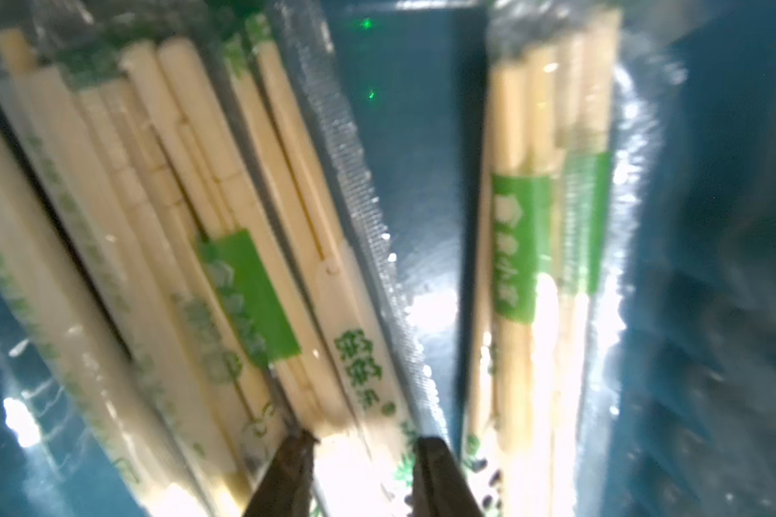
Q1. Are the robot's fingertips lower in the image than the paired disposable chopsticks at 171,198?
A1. yes

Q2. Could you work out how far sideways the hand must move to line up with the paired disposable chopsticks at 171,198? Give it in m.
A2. 0.032m left

